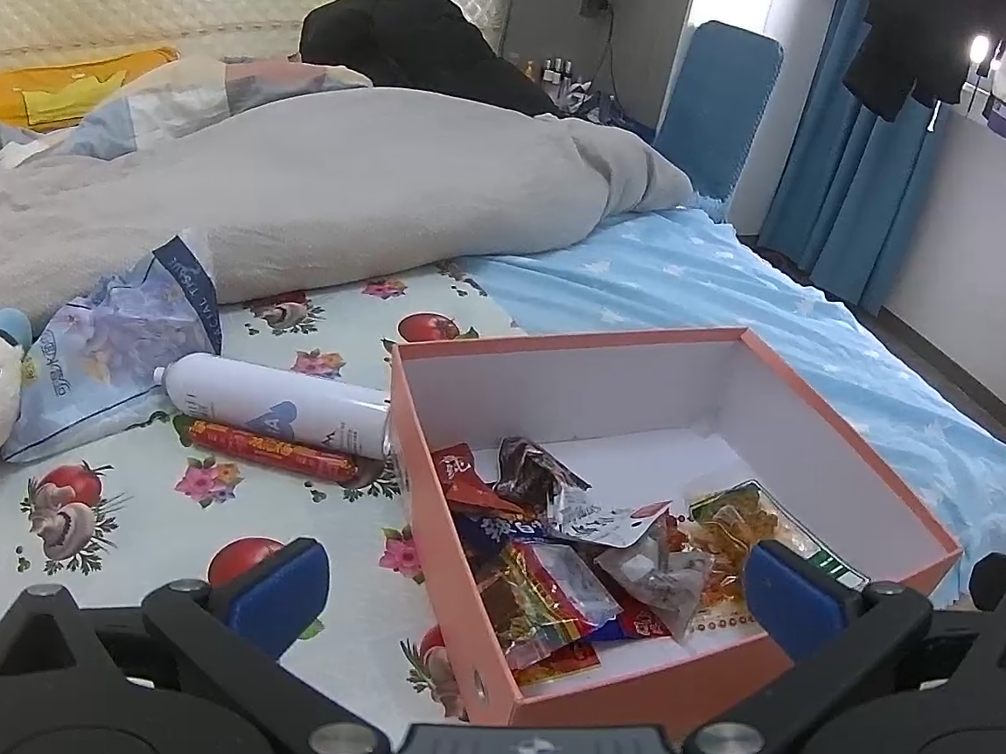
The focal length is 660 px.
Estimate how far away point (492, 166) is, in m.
0.91
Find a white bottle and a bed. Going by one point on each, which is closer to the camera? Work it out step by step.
White bottle: pixel (278, 405), depth ≈ 51.7 cm
Bed: pixel (716, 282), depth ≈ 98.3 cm
Compare the depths: 51.7 < 98.3
Closer to the camera: white bottle
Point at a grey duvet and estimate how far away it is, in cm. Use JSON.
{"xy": [278, 195], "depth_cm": 75.0}
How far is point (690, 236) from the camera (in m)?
1.12
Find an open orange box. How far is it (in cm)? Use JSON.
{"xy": [584, 694], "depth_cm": 27.7}
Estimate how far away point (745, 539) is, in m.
0.49
